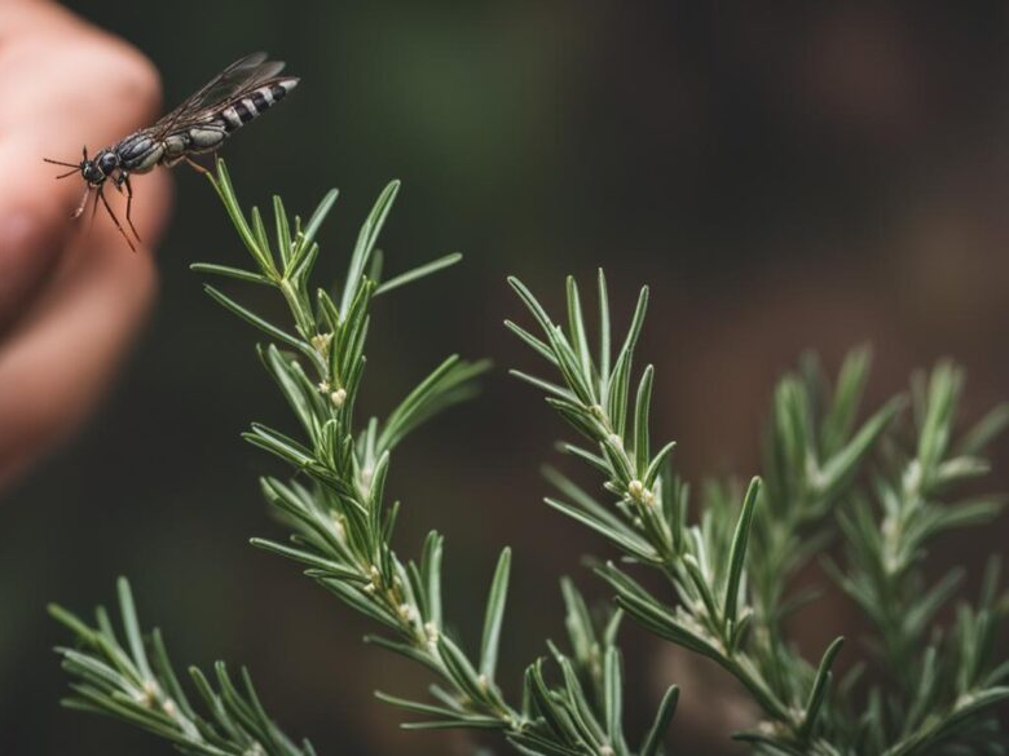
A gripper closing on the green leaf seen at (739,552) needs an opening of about 2 millimeters.
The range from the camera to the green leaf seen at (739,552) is 157 millimeters.
